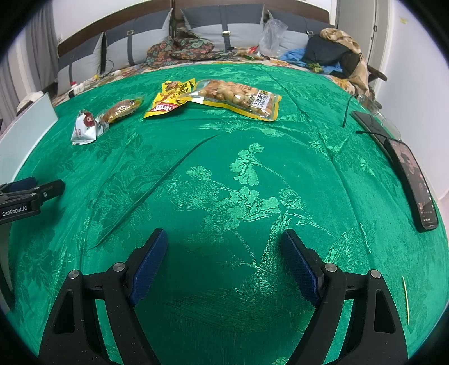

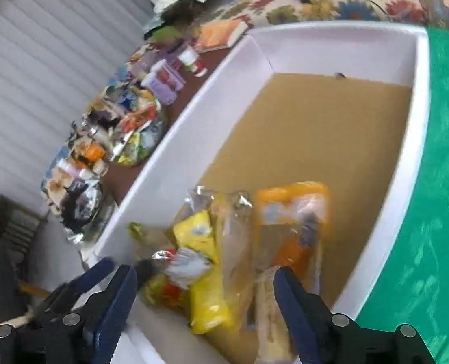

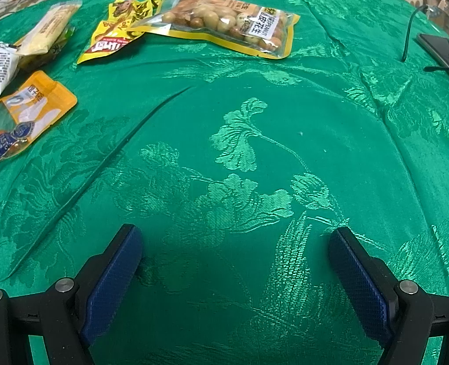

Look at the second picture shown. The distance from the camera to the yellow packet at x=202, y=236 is 35.0 cm.
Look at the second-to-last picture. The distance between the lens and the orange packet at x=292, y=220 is 27.9 cm.
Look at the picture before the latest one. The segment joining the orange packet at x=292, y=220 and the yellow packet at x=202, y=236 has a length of 13.4 cm.
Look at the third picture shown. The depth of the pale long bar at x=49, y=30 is 18.2 cm.
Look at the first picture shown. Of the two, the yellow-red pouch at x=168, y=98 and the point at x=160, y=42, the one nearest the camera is the yellow-red pouch at x=168, y=98.
